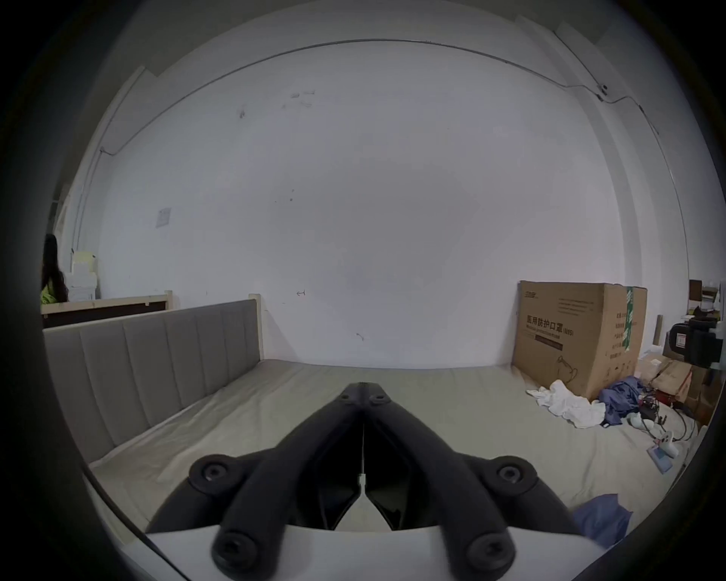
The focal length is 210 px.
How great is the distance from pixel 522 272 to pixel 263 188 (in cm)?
165.9

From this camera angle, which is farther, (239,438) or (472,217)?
(472,217)

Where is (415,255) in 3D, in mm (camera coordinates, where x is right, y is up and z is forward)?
(271, 185, 1091)

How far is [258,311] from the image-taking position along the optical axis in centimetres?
115.0

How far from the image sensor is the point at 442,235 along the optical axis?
3.520 feet

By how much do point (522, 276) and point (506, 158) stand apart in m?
0.767

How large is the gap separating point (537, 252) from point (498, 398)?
0.902 meters

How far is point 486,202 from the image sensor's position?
1037mm

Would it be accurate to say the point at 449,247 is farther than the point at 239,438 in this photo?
Yes

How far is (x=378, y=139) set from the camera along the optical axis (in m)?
1.081

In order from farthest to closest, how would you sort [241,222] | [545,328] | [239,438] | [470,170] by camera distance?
1. [241,222]
2. [470,170]
3. [545,328]
4. [239,438]

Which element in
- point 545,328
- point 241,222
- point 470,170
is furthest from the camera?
point 241,222

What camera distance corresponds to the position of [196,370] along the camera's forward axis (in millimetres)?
621

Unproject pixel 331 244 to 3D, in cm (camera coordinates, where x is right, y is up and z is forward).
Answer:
(-17.2, 25.4, 113.0)

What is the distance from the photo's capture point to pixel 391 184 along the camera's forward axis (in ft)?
3.564

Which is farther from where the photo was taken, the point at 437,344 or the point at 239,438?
the point at 437,344

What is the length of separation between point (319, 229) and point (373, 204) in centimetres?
32.5

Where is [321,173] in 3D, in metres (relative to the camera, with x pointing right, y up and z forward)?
(-0.247, 0.690, 1.120)

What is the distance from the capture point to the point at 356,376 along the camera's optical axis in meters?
1.003

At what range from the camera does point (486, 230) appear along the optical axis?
104.6 centimetres

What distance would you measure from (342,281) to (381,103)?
1.224 m

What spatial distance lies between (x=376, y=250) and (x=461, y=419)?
87.2cm

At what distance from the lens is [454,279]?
107.7 centimetres
